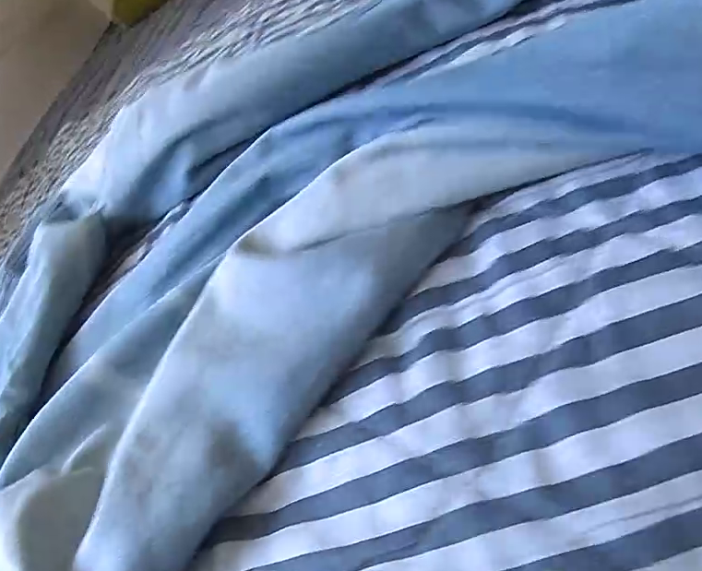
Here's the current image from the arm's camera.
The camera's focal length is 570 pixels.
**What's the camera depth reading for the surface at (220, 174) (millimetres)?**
roughly 331 millimetres

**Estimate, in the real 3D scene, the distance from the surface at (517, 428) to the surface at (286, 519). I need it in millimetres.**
roughly 78 millimetres

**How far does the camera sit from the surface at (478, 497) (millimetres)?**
roughly 138 millimetres

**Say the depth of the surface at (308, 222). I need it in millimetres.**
roughly 240 millimetres

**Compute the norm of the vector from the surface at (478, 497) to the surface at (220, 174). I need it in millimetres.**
roughly 253 millimetres

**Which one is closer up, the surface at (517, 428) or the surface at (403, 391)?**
the surface at (517, 428)

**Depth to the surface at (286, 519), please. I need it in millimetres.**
roughly 168 millimetres

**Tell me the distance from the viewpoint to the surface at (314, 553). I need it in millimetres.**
roughly 155 millimetres

